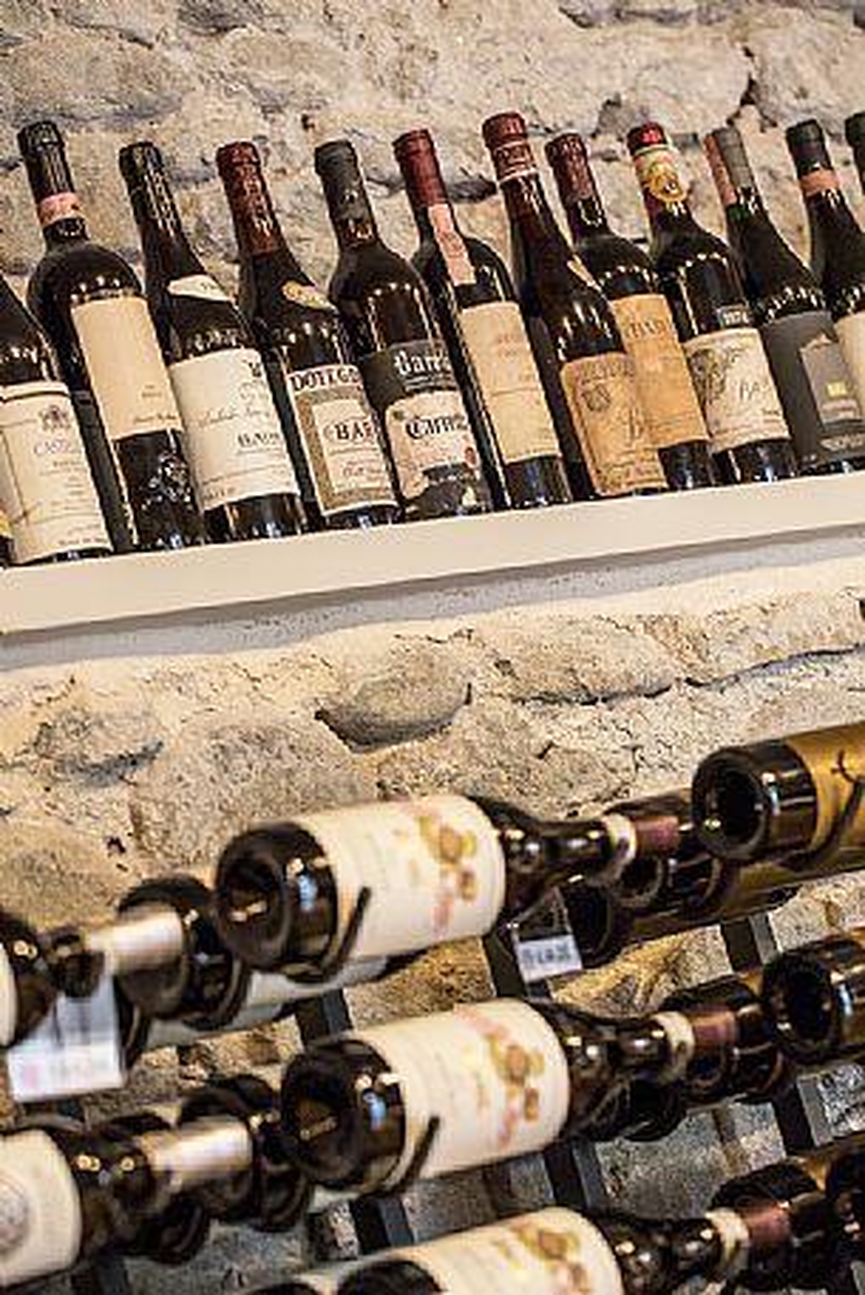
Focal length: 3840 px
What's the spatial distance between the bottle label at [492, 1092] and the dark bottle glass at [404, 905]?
around 0.4 ft
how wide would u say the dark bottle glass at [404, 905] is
around 0.3 ft
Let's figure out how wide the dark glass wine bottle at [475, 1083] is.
around 0.3 ft
